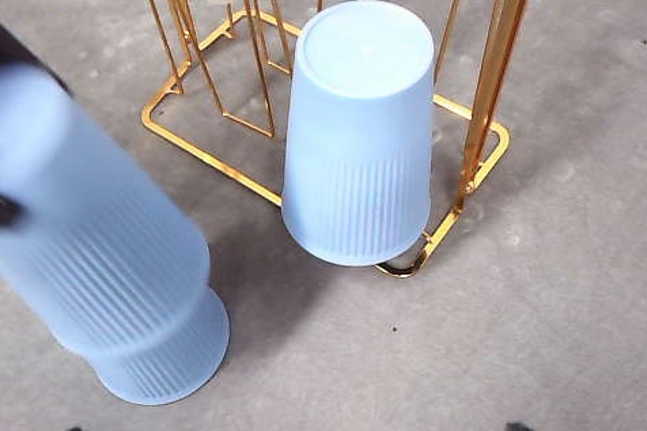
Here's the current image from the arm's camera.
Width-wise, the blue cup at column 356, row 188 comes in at 2.2 inches.
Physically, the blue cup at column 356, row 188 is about 4.5 inches in length.
